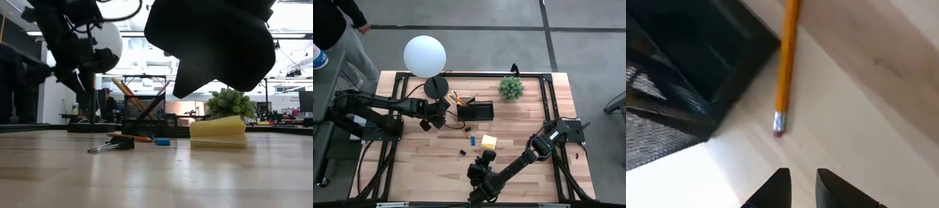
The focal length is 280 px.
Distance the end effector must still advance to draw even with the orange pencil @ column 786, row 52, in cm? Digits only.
9.5
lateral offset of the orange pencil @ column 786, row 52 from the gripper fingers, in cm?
left 0.7
